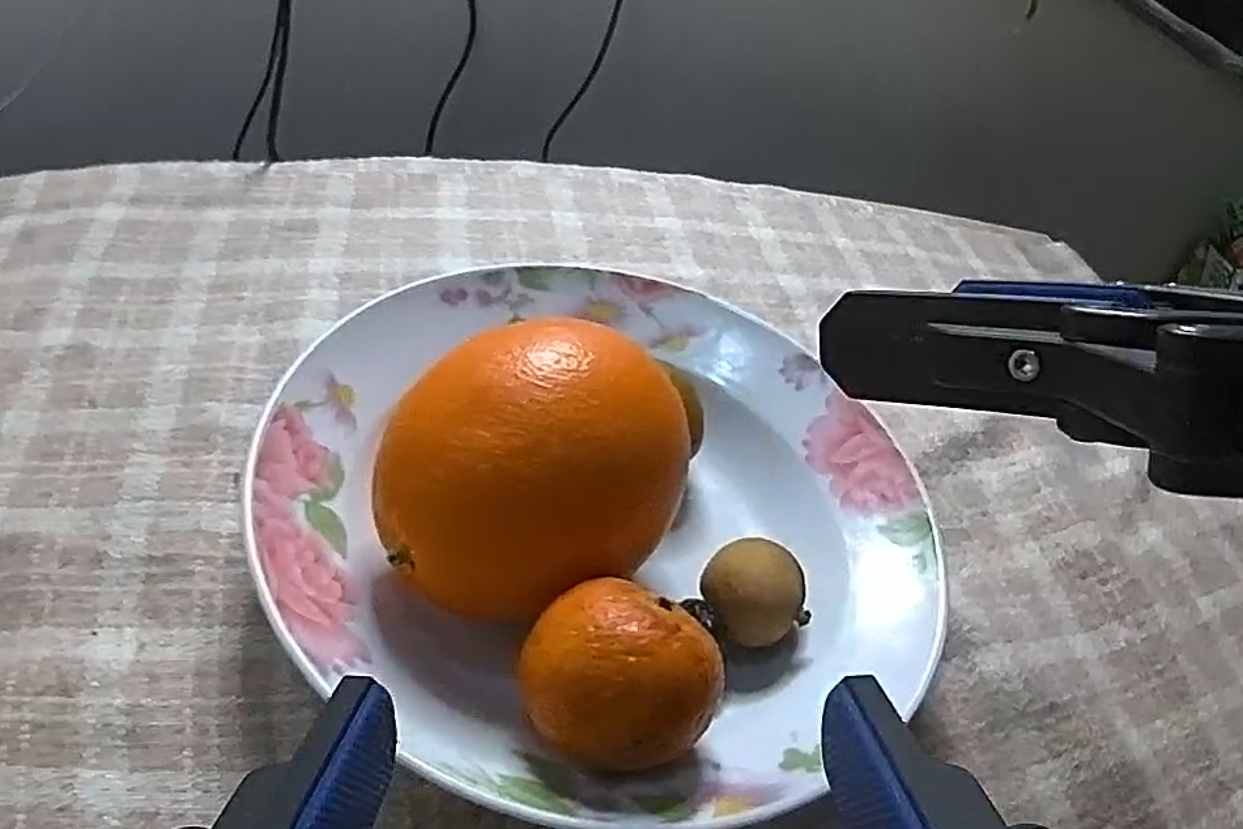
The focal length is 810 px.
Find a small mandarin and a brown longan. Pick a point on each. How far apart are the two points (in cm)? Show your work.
Small mandarin: pixel (618, 674), depth: about 14.2 cm
Brown longan: pixel (754, 594), depth: about 18.8 cm
Gap in the image plane: about 3.4 cm
Depth gap = 18.8 - 14.2 = 4.6 cm
Total distance = sqrt(gap in the image plane^2 + depth gap^2) = sqrt(3.4^2 + 4.6^2) = 5.7 cm
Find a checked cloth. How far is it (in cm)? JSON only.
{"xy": [35, 345], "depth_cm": 22.1}
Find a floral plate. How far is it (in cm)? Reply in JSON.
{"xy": [868, 515], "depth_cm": 21.9}
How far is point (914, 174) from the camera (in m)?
0.57
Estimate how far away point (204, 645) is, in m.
0.17
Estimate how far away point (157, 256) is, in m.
0.26
